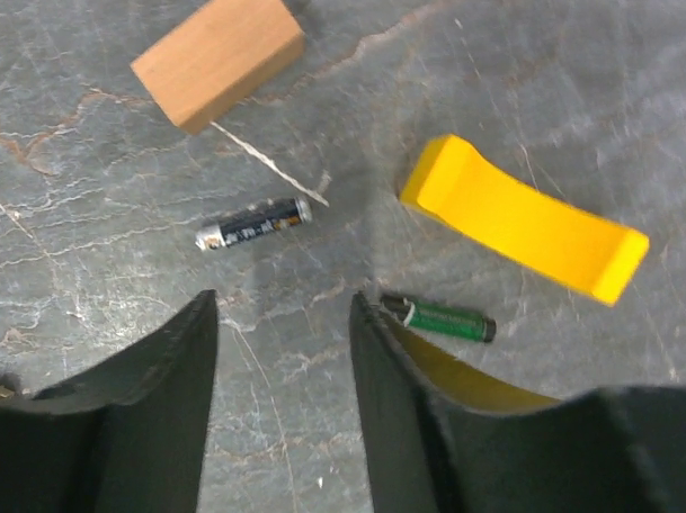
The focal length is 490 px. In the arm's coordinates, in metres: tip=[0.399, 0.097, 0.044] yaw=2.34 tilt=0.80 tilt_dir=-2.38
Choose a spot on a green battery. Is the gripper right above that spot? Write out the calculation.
Green battery: at (438, 318)
Going straight down, the gripper lands at: (285, 281)
Offset right in the image ≈ 0.055 m
Offset up in the image ≈ -0.013 m
Image right, in the arm's axes = (cos(yaw), sin(yaw)) = (cos(2.34), sin(2.34)) = (-0.696, 0.718)
Image up, in the arm's axes = (-sin(yaw), cos(yaw)) = (-0.718, -0.696)
Move = offset right × image right + offset up × image up = 0.055 × (-0.696, 0.718) + (-0.013) × (-0.718, -0.696) = (-0.029, 0.049) m
New position = tip + move = (0.399, 0.097) + (-0.029, 0.049) = (0.370, 0.146) m
Distance to move = √((-0.029)² + 0.049²) = 0.057 m
Lined up (within 0.02 m)? 0.057 ≥ 0.02, so no
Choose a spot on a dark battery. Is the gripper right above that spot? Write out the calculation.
Dark battery: at (254, 224)
Going straight down, the gripper lands at: (285, 281)
Offset right in the image ≈ -0.011 m
Offset up in the image ≈ 0.022 m
Image right, in the arm's axes = (cos(yaw), sin(yaw)) = (cos(2.34), sin(2.34)) = (-0.696, 0.718)
Image up, in the arm's axes = (-sin(yaw), cos(yaw)) = (-0.718, -0.696)
Move = offset right × image right + offset up × image up = -0.011 × (-0.696, 0.718) + 0.022 × (-0.718, -0.696) = (-0.008, -0.023) m
New position = tip + move = (0.399, 0.097) + (-0.008, -0.023) = (0.391, 0.074) m
Distance to move = √((-0.008)² + (-0.023)²) = 0.024 m
Lined up (within 0.02 m)? 0.024 ≥ 0.02, so no
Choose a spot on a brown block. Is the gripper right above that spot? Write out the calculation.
Brown block: at (217, 50)
Going straight down, the gripper lands at: (285, 281)
Offset right in the image ≈ -0.020 m
Offset up in the image ≈ 0.077 m
Image right, in the arm's axes = (cos(yaw), sin(yaw)) = (cos(2.34), sin(2.34)) = (-0.696, 0.718)
Image up, in the arm's axes = (-sin(yaw), cos(yaw)) = (-0.718, -0.696)
Move = offset right × image right + offset up × image up = -0.020 × (-0.696, 0.718) + 0.077 × (-0.718, -0.696) = (-0.041, -0.068) m
New position = tip + move = (0.399, 0.097) + (-0.041, -0.068) = (0.358, 0.029) m
Distance to move = √((-0.041)² + (-0.068)²) = 0.079 m
Lined up (within 0.02 m)? 0.079 ≥ 0.02, so no
